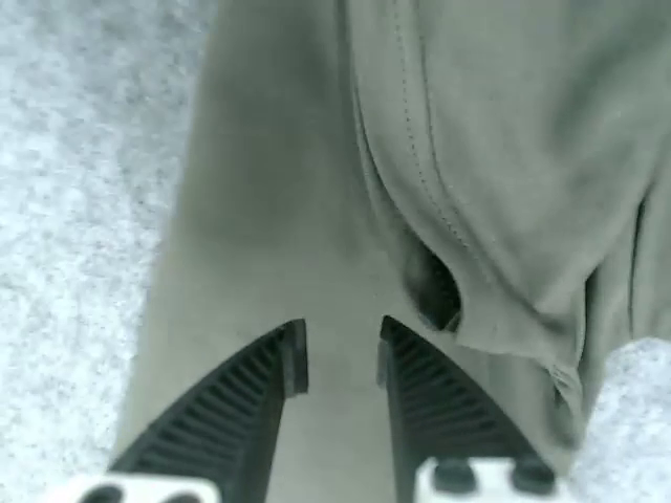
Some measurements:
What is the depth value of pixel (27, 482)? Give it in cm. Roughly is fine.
19 cm.
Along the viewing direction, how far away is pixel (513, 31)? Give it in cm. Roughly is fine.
13 cm.
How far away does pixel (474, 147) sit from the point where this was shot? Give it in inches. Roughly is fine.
5 in.
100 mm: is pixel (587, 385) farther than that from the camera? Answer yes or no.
Yes.
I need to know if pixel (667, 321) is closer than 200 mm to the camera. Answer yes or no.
Yes.
